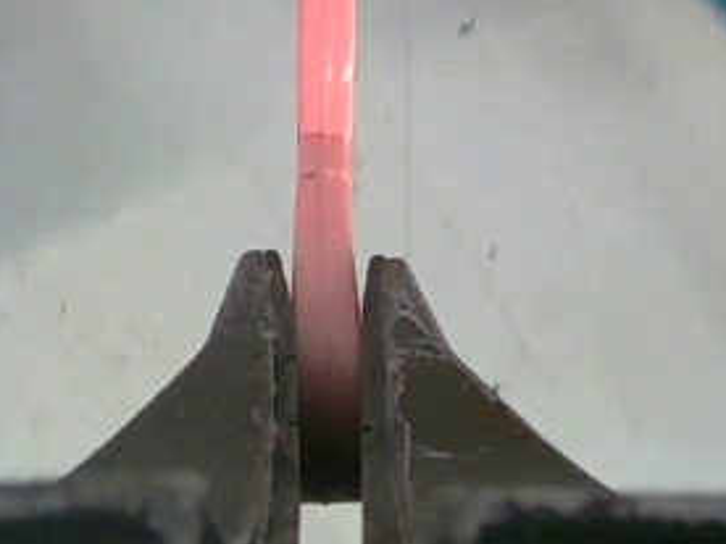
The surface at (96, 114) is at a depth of 16.3in.
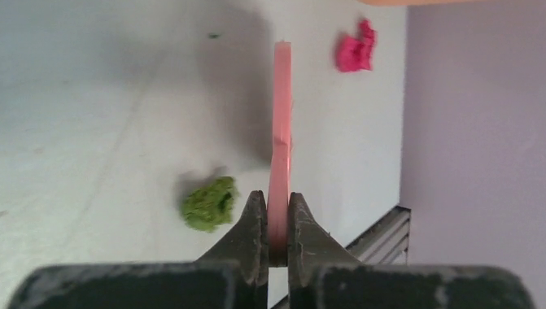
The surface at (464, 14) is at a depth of 19.1in.
